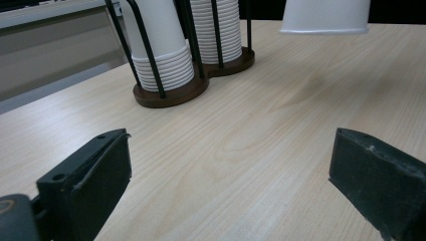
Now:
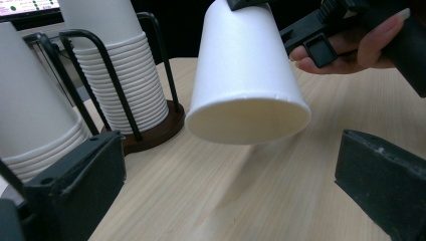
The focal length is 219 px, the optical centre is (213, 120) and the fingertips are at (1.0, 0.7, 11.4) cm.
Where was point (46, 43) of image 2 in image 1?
out of view
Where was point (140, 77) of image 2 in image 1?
[229, 18]
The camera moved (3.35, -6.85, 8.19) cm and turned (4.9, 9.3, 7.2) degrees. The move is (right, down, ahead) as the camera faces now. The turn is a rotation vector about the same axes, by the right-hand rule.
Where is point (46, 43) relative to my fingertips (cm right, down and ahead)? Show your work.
In image 1: out of view, so can't triangulate
Depth ~ 15.9 cm
Right of the camera = (x - centre x) * depth / focal length = (46 - 213) * 15.9 / 219 = -12.1 cm
Down from the camera = (y - centre y) * depth / focal length = (43 - 120) * 15.9 / 219 = -5.6 cm
From the fingertips = (right, down, depth) - fingertips = (-12.1, -5.6, 15.9) - (1.0, 0.7, 11.4) = (-13.1, -6.3, 4.5) cm
Is that point where the fingertips would close? no
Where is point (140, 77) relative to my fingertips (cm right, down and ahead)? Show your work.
In image 1: (229, 18)
Lens distortion: small
Without the rotation = (229, 18) rotated by (-4.9, -9.3, -7.2) degrees = (182, 40)
Shift in x = 182 - 140 = 42 px
Pixels from centre = 182 - 213 = -31 px
Depth = (focal length * move right - pixels from centre * move ahead) / shift = (219 * 3.35 - (-31) * 8.19) / 42 = (733.65 - (-253.89)) / 42 = 987.54 / 42 = 23.5 cm
Right of the camera = (x - centre x) * depth / focal length = (140 - 213) * 23.5 / 219 = -7.8 cm
Down from the camera = (y - centre y) * depth / focal length = (77 - 120) * 23.5 / 219 = -4.6 cm
From the fingertips = (right, down, depth) - fingertips = (-7.8, -4.6, 23.5) - (1.0, 0.7, 11.4) = (-8.8, -5.3, 12.1) cm
Is that point where the fingertips would close? no
